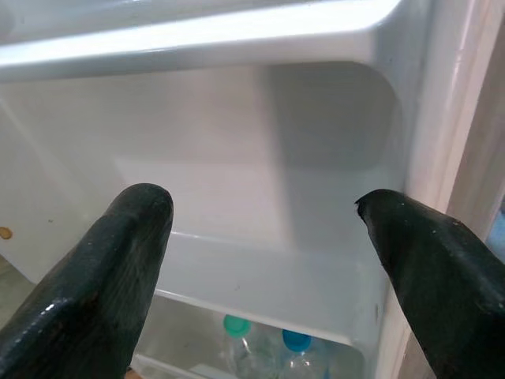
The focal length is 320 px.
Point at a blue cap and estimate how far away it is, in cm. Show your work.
Pixel: (297, 343)
Opposite edges: (283, 339), (310, 345)
Apparent span = √((310 − 283)² + (345 − 339)²) = 28 px
Real span ≈ 2.8 cm
Depth = focal length × real span ÷ apparent span = 320 × 2.8 ÷ 28 = 32.0 cm
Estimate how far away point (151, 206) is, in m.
0.084
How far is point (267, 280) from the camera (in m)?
0.273
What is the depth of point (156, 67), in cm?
12.6
